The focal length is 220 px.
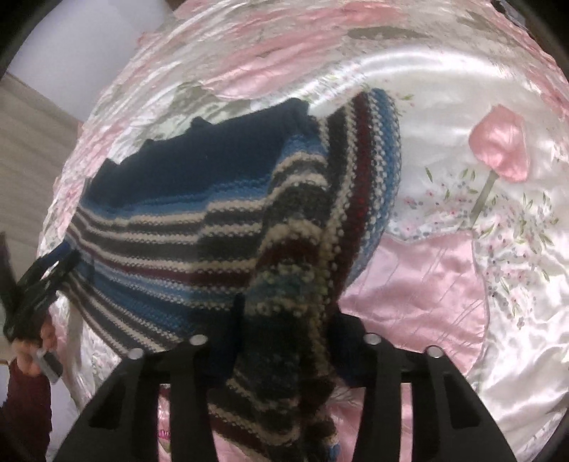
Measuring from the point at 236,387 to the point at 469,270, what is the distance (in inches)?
5.99

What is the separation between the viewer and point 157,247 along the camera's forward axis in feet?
0.553

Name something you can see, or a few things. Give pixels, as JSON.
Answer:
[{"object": "dark red sleeve", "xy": [25, 408]}]

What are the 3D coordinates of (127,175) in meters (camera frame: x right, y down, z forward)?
(-0.207, -0.087, 0.223)

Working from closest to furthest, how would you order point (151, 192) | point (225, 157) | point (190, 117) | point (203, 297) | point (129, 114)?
point (203, 297) < point (225, 157) < point (151, 192) < point (190, 117) < point (129, 114)

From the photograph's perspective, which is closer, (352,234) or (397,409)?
(397,409)

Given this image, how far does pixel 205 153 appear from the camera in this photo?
174 millimetres

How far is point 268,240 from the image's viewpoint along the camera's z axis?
98 mm

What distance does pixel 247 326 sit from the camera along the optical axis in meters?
0.089

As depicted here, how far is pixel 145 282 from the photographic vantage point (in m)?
0.169

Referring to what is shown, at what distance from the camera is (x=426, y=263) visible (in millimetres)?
104

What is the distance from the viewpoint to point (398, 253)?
0.114 meters

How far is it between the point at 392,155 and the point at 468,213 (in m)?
0.063

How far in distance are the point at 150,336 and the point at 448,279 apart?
233 millimetres

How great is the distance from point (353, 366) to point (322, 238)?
0.053 meters

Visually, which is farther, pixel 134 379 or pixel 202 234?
pixel 202 234

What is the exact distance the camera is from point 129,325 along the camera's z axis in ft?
0.567

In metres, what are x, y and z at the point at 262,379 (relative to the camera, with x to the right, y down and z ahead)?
(-0.009, 0.056, 0.077)
